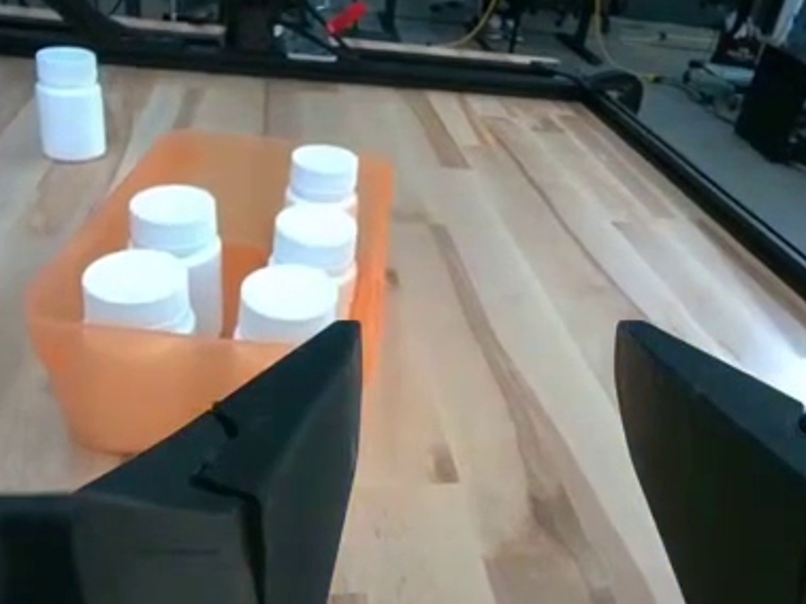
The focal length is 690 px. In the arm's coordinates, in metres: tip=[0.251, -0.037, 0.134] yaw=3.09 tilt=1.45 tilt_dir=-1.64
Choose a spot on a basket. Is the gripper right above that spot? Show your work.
Basket: pixel (137, 380)
Where the gripper would land: below the picture
Offset right in the picture ≈ -0.105 m
Offset up in the picture ≈ 0.102 m
Picture right, in the arm's axes = (cos(yaw), sin(yaw)) = (cos(3.09), sin(3.09)) = (-0.999, 0.052)
Picture up, in the arm's axes = (-sin(yaw), cos(yaw)) = (-0.052, -0.999)
Move = offset right × picture right + offset up × picture up = -0.105 × (-0.999, 0.052) + 0.102 × (-0.052, -0.999) = (0.100, -0.107) m
New position = tip + move = (0.251, -0.037) + (0.100, -0.107) = (0.351, -0.144) m
Distance to move = √(0.100² + (-0.107)²) = 0.146 m
Lined up (within 0.02 m)? 0.146 ≥ 0.02, so no
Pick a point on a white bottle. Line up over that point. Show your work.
White bottle: pixel (71, 114)
Where the gripper would land: below the picture
Offset right in the picture ≈ -0.247 m
Offset up in the picture ≈ 0.359 m
Picture right, in the arm's axes = (cos(yaw), sin(yaw)) = (cos(3.09), sin(3.09)) = (-0.999, 0.052)
Picture up, in the arm's axes = (-sin(yaw), cos(yaw)) = (-0.052, -0.999)
Move = offset right × picture right + offset up × picture up = -0.247 × (-0.999, 0.052) + 0.359 × (-0.052, -0.999) = (0.228, -0.371) m
New position = tip + move = (0.251, -0.037) + (0.228, -0.371) = (0.479, -0.408) m
Distance to move = √(0.228² + (-0.371)²) = 0.435 m
Lined up to begin with (within 0.02 m)? 0.435 ≥ 0.02, so no
